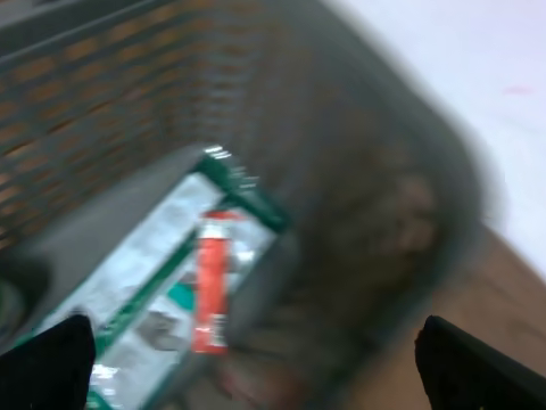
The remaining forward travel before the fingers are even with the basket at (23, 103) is 19.4 cm.
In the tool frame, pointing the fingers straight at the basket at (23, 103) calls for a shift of 16.2 cm to the left and 2.3 cm up.
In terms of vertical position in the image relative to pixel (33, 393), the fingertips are further up.
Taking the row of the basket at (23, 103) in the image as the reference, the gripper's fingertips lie below it.
